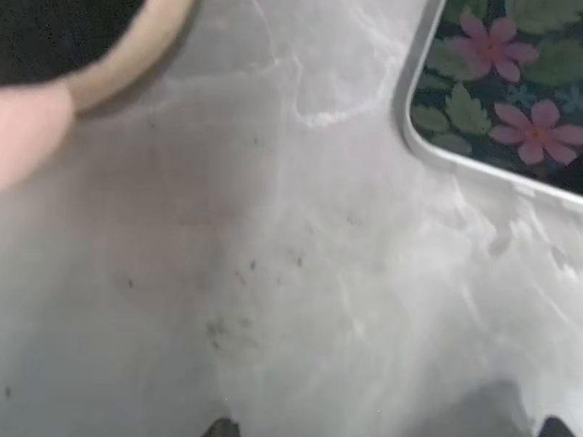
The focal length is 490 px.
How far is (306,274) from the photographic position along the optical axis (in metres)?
0.119

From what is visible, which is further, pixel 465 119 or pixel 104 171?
pixel 104 171

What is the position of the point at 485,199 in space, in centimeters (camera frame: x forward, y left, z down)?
(11.7, -4.9, -0.4)

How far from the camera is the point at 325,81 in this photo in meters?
0.137

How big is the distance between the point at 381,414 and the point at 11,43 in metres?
0.094

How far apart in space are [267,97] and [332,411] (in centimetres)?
7.8

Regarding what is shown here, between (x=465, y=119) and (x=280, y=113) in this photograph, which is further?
(x=280, y=113)

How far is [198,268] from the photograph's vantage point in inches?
4.89

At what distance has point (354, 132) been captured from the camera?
0.425 ft

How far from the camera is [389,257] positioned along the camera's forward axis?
0.382 ft

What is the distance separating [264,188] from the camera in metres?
0.128

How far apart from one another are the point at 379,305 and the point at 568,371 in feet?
0.145

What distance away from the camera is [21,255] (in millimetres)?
134

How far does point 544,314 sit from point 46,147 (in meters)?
0.105

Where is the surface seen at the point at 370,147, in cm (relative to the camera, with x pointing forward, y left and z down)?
(12.7, -2.1, -1.8)

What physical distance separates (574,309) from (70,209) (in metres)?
0.125

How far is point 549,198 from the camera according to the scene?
11.0 centimetres

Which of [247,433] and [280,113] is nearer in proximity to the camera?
[247,433]

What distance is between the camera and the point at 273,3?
14.9 centimetres

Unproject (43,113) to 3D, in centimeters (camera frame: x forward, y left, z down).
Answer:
(9.6, 4.3, -1.8)

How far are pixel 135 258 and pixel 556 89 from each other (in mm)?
112
